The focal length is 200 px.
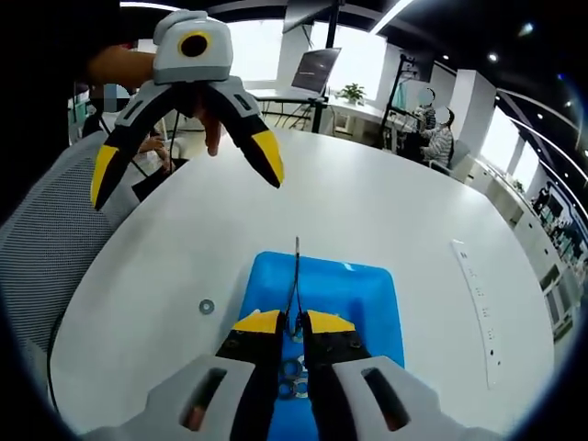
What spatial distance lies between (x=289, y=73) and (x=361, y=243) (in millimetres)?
4140

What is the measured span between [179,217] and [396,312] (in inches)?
11.35

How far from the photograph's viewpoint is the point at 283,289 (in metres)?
0.184

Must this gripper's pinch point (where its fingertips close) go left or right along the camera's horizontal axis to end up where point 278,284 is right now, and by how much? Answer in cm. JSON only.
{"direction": "left", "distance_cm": 2.0}

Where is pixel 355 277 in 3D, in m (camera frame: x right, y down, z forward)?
(0.055, 0.048, 0.168)

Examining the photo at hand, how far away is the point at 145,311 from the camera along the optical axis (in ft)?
0.460

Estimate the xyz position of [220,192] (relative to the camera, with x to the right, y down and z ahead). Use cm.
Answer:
(-12.5, -5.3, 30.3)

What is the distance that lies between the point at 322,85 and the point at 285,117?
3359 mm

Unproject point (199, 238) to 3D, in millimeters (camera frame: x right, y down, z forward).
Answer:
(-121, 18, 226)

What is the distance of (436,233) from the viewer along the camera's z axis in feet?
1.002

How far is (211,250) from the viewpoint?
21.6cm

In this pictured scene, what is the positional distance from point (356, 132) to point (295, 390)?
2928 mm

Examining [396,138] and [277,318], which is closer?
[277,318]

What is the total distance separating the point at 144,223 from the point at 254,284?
0.214m

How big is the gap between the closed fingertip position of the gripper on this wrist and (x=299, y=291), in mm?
59

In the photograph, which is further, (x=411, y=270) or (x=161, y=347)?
(x=411, y=270)

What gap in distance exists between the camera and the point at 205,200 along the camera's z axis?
28.2cm

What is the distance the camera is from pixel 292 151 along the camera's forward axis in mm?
475

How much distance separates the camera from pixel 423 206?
373 mm

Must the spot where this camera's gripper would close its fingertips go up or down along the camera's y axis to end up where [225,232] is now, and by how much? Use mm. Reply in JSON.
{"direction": "up", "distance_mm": 51}

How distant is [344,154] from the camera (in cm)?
51.3

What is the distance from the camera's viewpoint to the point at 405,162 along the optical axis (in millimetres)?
594

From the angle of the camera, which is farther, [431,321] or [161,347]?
[431,321]

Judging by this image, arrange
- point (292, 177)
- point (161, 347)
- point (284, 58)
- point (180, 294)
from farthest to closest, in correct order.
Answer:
point (284, 58) > point (292, 177) > point (180, 294) > point (161, 347)

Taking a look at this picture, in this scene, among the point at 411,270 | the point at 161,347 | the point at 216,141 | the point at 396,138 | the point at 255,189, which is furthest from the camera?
the point at 396,138

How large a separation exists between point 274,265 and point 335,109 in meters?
2.158

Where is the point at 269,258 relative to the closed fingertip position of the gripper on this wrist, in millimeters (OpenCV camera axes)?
(-25, -34, 32)
